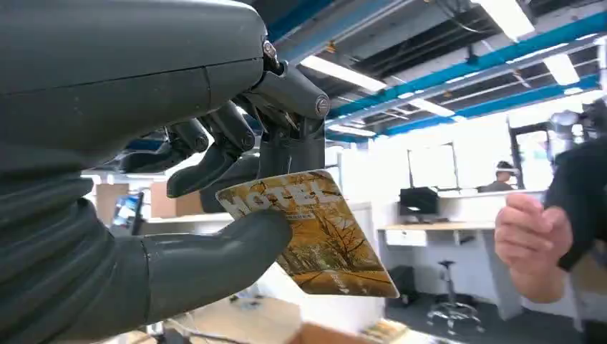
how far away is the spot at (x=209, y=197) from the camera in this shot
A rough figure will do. 73 cm
